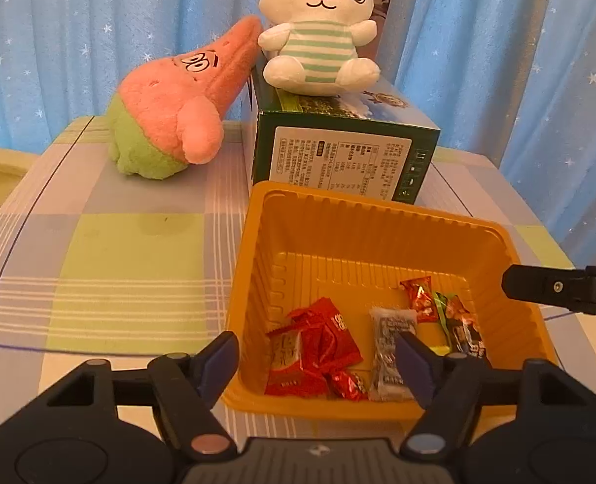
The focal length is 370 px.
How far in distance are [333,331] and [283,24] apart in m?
0.299

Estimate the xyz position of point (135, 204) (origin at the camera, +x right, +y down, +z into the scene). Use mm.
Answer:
(-188, -43, 397)

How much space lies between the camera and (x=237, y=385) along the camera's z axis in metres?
0.203

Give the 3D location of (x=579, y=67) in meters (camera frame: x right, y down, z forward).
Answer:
(0.592, -0.379, 0.548)

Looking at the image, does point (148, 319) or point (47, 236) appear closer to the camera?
point (148, 319)

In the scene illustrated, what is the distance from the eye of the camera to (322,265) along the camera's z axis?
14.49 inches

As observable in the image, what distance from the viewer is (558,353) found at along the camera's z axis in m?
0.328

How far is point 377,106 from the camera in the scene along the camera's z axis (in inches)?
15.43

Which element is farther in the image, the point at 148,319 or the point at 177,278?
the point at 177,278

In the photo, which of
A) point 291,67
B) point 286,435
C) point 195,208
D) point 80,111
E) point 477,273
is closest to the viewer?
point 286,435

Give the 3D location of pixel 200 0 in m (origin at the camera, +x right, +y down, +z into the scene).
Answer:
(-0.196, -0.470, 0.591)

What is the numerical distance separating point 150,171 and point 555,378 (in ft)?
1.423

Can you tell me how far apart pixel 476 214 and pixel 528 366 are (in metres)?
0.469

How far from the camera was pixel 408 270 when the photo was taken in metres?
0.381

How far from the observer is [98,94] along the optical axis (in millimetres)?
726

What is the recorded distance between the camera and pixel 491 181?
1.944 feet

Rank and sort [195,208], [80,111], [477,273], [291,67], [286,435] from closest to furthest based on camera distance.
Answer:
[286,435] → [291,67] → [477,273] → [195,208] → [80,111]

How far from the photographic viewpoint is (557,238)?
2.812ft

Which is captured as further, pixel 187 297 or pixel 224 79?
pixel 224 79

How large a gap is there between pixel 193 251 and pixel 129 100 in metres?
0.196

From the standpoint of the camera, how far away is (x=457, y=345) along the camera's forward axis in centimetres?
30.5

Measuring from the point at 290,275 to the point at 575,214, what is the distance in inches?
34.50

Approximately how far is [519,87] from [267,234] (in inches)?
21.96
